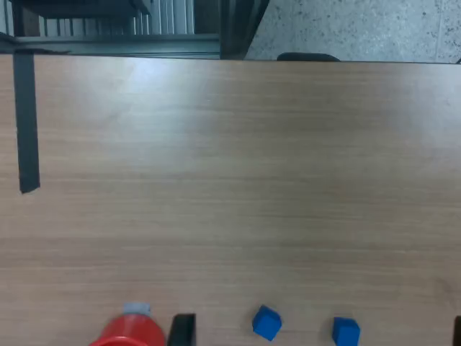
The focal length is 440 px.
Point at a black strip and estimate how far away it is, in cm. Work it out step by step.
Position in the image: (23, 60)
Edge pixels: (23, 52), (30, 191)
Size in the image = √((30 - 23)² + (191 - 52)²) = 139 px
Real size ≈ 15.7 cm
Depth = focal length · real size / size in the image = 440 · 15.7 / 139 = 49.7 cm
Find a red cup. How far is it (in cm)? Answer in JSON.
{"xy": [132, 329], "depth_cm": 49.0}
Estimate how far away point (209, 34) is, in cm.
105.5
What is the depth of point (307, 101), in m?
0.511
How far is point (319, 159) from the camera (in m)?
0.520
